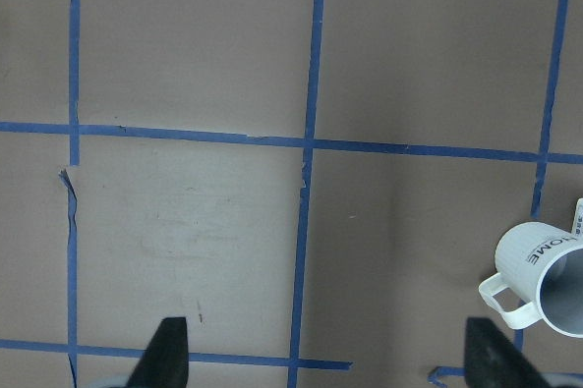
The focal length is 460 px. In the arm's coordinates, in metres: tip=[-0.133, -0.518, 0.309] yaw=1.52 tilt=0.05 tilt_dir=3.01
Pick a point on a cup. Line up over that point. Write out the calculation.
Cup: pixel (556, 254)
Going straight down, the gripper lands at: (301, 200)
Offset right in the picture ~ 0.217 m
Offset up in the picture ~ -0.039 m
Picture right, in the arm's axes = (cos(yaw), sin(yaw)) = (cos(1.52), sin(1.52)) = (0.051, 0.999)
Picture up, in the arm's axes = (-sin(yaw), cos(yaw)) = (-0.999, 0.051)
Move = offset right * picture right + offset up * picture up = 0.217 * (0.051, 0.999) + (-0.039) * (-0.999, 0.051) = (0.050, 0.215) m
New position = tip + move = (-0.133, -0.518) + (0.050, 0.215) = (-0.083, -0.303) m
Length of the move = sqrt(0.050**2 + 0.215**2) = 0.221 m
Lined up already (within 0.02 m)? 0.221 >= 0.02, so no
